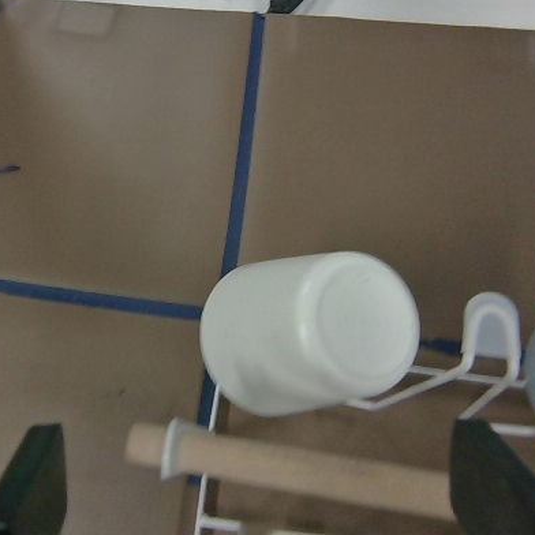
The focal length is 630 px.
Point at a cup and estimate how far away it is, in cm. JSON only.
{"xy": [311, 330], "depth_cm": 24.8}
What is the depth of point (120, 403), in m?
0.401
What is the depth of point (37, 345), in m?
0.419
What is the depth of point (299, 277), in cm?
26.2
